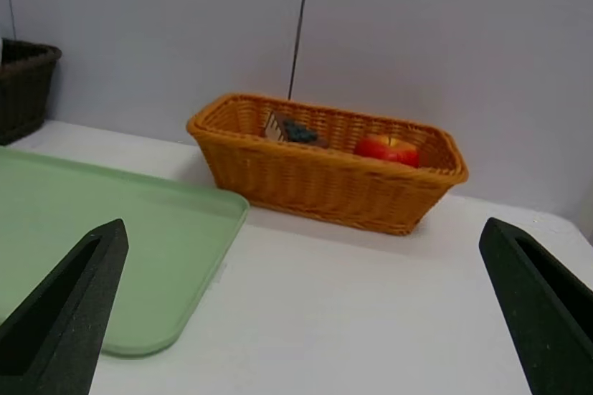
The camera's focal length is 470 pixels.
Determine the length of the orange basket. Answer in mm. A rough figure will do. Around 260 millimetres
Guess how far the orange basket is from the lens. Answer in mm. A rough figure will do. Around 476 millimetres
